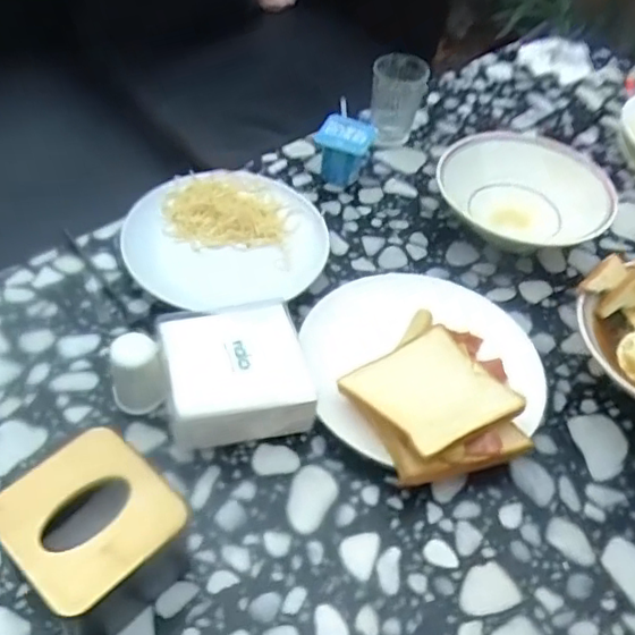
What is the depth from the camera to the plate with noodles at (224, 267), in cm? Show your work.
Edges: (119, 253), (326, 226)
True size across the view ≈ 23.0 cm
Size in pixels = √((326 - 119)² + (253 - 226)²) = 209 px
Focal length ≈ 690 px
Distance = focal length · true size / size in pixels = 690 · 23.0 / 209 = 75.9 cm
